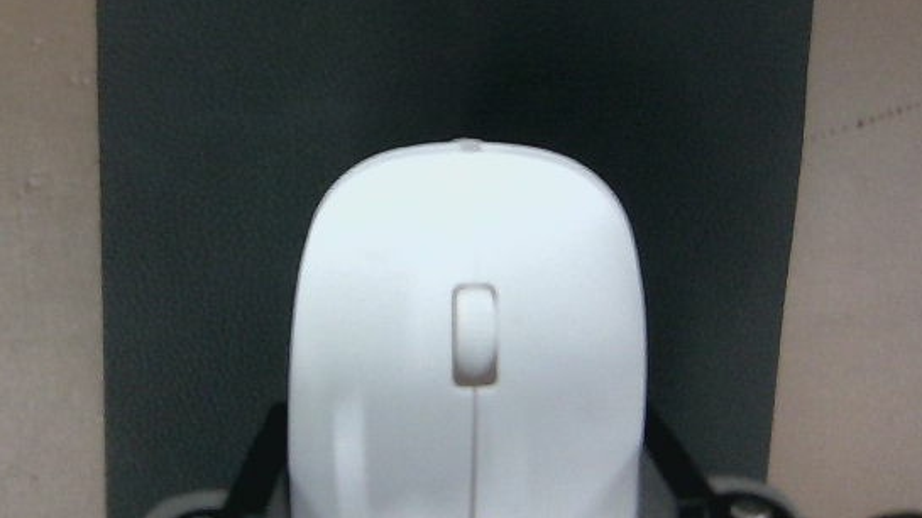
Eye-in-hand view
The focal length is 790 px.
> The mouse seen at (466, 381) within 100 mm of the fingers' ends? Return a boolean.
True
